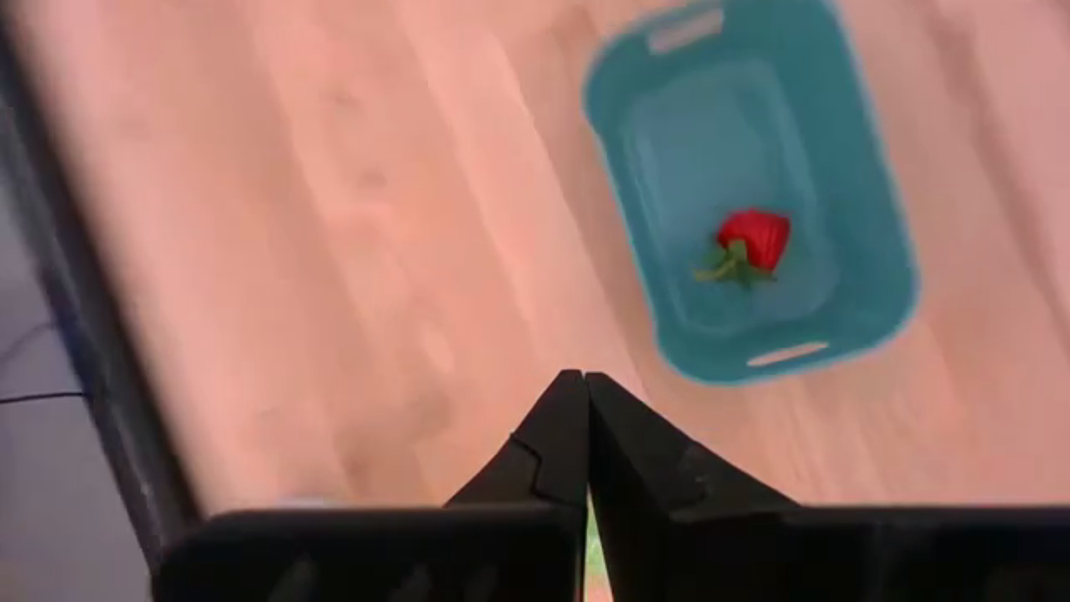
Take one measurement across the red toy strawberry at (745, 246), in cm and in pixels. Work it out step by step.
Actual size ≈ 3.7 cm
Edges: (732, 280), (760, 211)
Size in the image = √((760 - 732)² + (280 - 211)²) = 74 px
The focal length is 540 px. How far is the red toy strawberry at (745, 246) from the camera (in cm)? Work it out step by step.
Depth = focal length · actual size / size in the image = 540 · 3.7 / 74 = 27.0 cm
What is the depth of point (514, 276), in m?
0.31
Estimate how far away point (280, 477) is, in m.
0.35
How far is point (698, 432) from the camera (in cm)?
28.8
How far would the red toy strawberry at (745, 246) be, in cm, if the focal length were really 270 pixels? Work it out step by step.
Depth = focal length · actual size / size in the image = 270 · 3.7 / 74 = 13.5 cm
